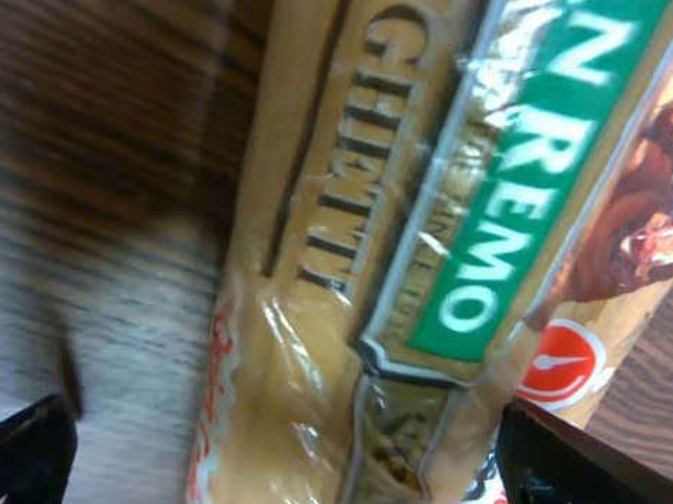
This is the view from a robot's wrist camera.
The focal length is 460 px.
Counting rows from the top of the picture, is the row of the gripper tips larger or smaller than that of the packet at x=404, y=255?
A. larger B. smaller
A

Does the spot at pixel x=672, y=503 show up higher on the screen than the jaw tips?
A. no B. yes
A

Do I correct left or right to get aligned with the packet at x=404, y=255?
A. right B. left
A

